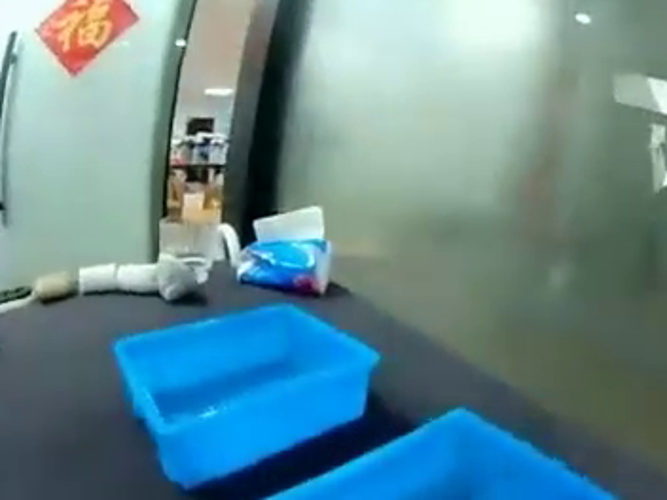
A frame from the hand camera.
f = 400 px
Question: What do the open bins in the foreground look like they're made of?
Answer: They look like they're made of plastic.

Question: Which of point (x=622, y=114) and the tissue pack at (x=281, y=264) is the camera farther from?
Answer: the tissue pack at (x=281, y=264)

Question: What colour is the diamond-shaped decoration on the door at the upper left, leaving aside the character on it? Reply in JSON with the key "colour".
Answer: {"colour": "red"}

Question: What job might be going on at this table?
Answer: It may be a job of moving or sorting items using the two bins, but nothing is visibly being handled at the moment.

